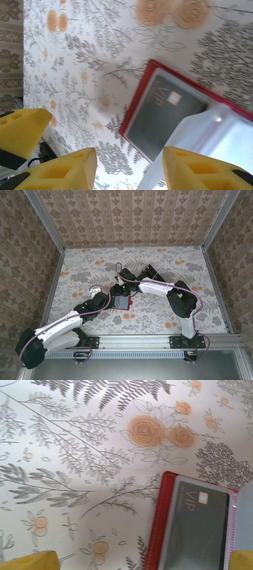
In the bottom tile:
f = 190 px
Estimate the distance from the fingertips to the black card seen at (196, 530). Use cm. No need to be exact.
9 centimeters

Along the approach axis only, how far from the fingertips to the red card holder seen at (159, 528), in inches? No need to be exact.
3 inches

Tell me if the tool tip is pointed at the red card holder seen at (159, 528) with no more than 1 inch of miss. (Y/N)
N

